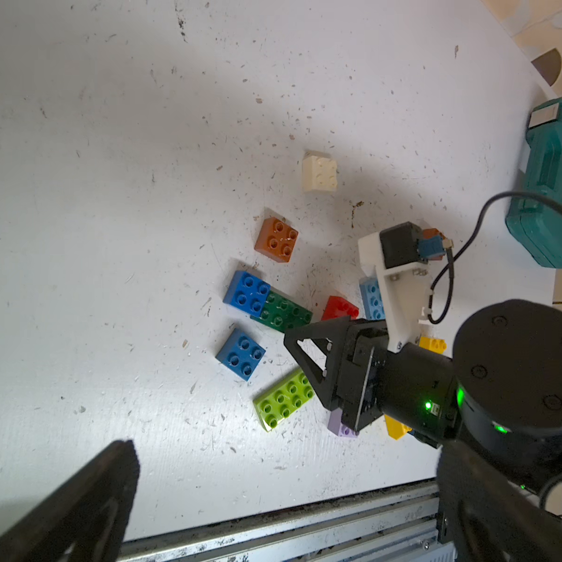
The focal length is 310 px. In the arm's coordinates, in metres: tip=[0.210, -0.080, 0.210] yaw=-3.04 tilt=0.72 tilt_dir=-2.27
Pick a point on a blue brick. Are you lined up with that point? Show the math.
Blue brick: at (240, 354)
Where the gripper would land, going straight down: (161, 347)
Error right in the picture ≈ 0.067 m
Error up in the picture ≈ -0.011 m
Picture right, in the arm's axes = (cos(yaw), sin(yaw)) = (cos(-3.04), sin(-3.04)) = (-0.995, -0.101)
Picture up, in the arm's axes = (-sin(yaw), cos(yaw)) = (0.101, -0.995)
Move = error right · picture right + error up · picture up = 0.067 · (-0.995, -0.101) + (-0.011) · (0.101, -0.995) = (-0.068, 0.004) m
Goal = tip + move = (0.210, -0.080) + (-0.068, 0.004) = (0.142, -0.076) m
Distance to move = √((-0.068)² + 0.004²) = 0.068 m
Lined up (within 0.02 m)? 0.068 ≥ 0.02, so no
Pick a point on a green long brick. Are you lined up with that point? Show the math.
Green long brick: at (275, 404)
Where the gripper would land, going straight down: (161, 347)
Error right in the picture ≈ 0.106 m
Error up in the picture ≈ -0.063 m
Picture right, in the arm's axes = (cos(yaw), sin(yaw)) = (cos(-3.04), sin(-3.04)) = (-0.995, -0.101)
Picture up, in the arm's axes = (-sin(yaw), cos(yaw)) = (0.101, -0.995)
Move = error right · picture right + error up · picture up = 0.106 · (-0.995, -0.101) + (-0.063) · (0.101, -0.995) = (-0.112, 0.052) m
Goal = tip + move = (0.210, -0.080) + (-0.112, 0.052) = (0.098, -0.028) m
Distance to move = √((-0.112)² + 0.052²) = 0.123 m
Lined up (within 0.02 m)? 0.123 ≥ 0.02, so no
